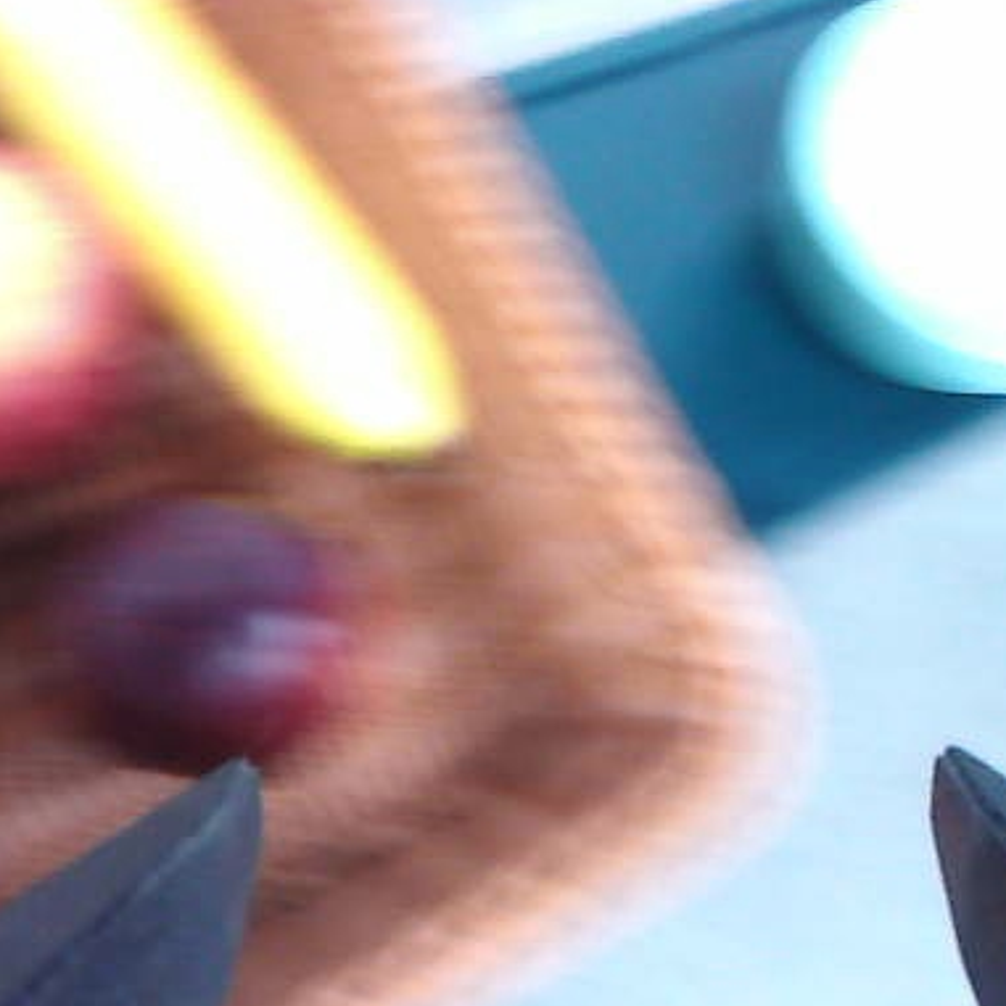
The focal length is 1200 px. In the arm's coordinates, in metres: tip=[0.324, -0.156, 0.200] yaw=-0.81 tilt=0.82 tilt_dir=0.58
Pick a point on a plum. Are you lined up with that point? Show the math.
Plum: pixel (215, 632)
Spot straight below the gripper: (494, 918)
Error right in the picture ≈ -0.055 m
Error up in the picture ≈ 0.048 m
Picture right, in the arm's axes = (cos(yaw), sin(yaw)) = (cos(-0.81), sin(-0.81)) = (0.689, -0.724)
Picture up, in the arm's axes = (-sin(yaw), cos(yaw)) = (0.724, 0.689)
Move = error right × picture right + error up × picture up = -0.055 × (0.689, -0.724) + 0.048 × (0.724, 0.689) = (-0.003, 0.073) m
New position = tip + move = (0.324, -0.156) + (-0.003, 0.073) = (0.321, -0.083) m
Distance to move = √((-0.003)² + 0.073²) = 0.073 m
Lined up (within 0.02 m)? 0.073 ≥ 0.02, so no
